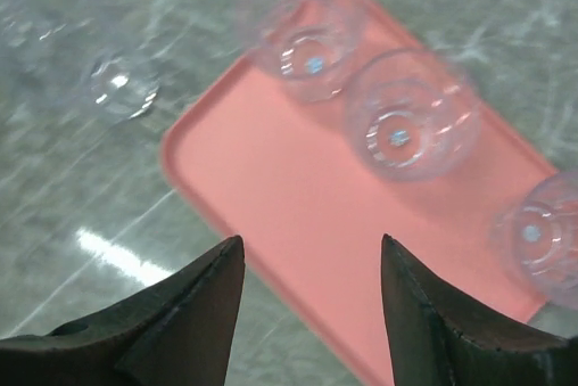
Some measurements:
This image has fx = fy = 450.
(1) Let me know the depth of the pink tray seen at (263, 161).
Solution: 369 millimetres.
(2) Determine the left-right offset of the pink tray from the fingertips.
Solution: 48 millimetres to the left.
